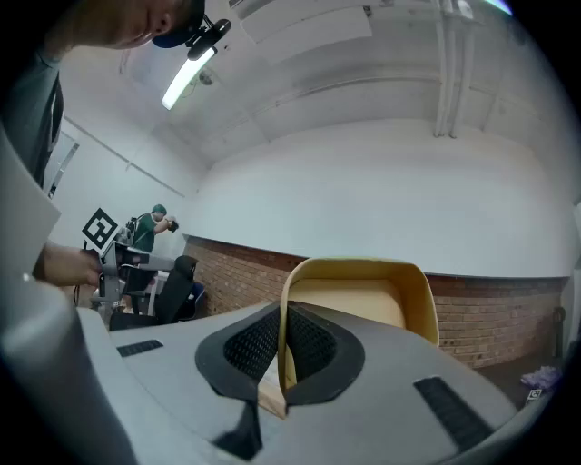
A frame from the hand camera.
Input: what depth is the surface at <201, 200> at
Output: 2.31 metres
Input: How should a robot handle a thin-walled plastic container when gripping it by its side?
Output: It should grip the wall gently but firmly and keep the container level so that it doesn't bend or tip.
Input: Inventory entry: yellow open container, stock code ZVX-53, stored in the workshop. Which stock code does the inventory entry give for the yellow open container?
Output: The inventory entry gives the stock code ZVX-53.
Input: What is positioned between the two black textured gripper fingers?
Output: The edge of a yellow, open container is between the gripper fingers.
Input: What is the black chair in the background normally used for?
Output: It is normally used for sitting on.
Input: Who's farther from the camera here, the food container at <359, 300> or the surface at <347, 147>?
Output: the surface at <347, 147>
